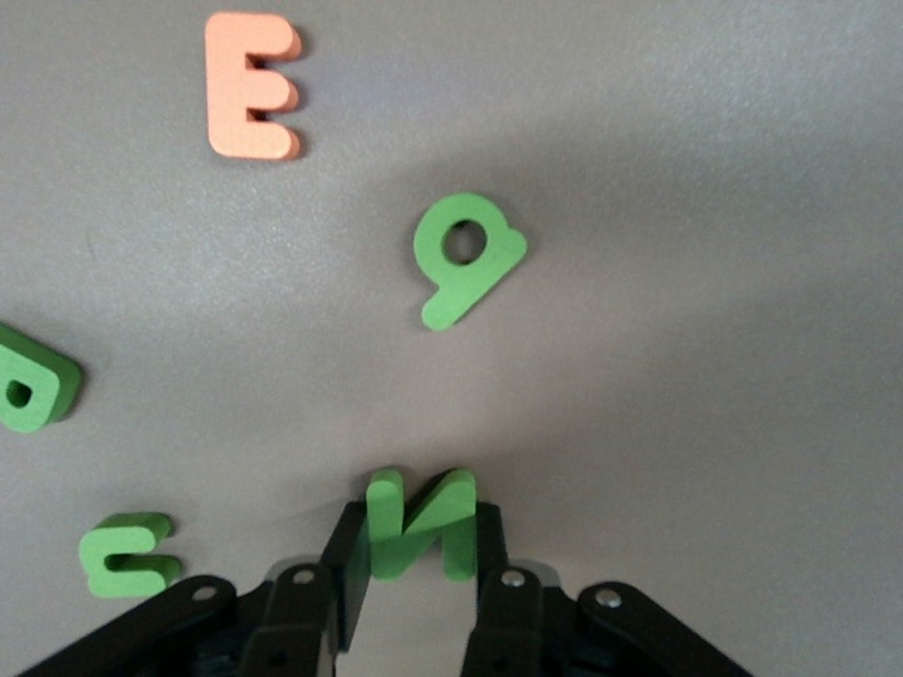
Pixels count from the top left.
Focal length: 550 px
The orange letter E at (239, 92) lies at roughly 12.8 centimeters from the camera.
